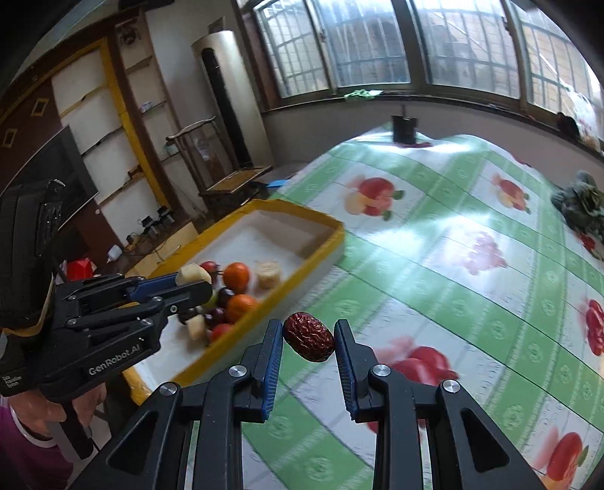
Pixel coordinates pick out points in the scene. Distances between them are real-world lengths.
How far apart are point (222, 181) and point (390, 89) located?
1.338 meters

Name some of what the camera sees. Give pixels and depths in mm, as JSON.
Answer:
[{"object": "dark red date", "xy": [308, 336], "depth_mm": 112}, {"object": "box", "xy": [302, 217], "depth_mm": 311}]

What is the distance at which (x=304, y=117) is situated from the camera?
1.501m

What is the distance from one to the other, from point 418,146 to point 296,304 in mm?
384

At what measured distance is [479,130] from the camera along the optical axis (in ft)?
2.470

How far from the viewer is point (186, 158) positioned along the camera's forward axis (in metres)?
1.404

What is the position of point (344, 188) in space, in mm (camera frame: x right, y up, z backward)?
(66, 128, -357)

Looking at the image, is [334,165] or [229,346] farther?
[334,165]

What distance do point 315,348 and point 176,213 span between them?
204.8 cm

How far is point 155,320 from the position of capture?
0.112 metres

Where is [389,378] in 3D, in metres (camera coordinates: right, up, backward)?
(0.030, -0.039, -0.072)

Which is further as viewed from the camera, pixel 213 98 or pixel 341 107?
pixel 213 98

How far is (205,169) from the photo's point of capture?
150.5cm

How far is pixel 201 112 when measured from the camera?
1.557 metres

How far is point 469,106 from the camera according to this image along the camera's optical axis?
2.340 feet

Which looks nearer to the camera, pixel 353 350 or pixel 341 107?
pixel 353 350

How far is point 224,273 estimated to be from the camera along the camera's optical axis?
26.5 cm

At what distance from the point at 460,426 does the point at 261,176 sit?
5.209 feet
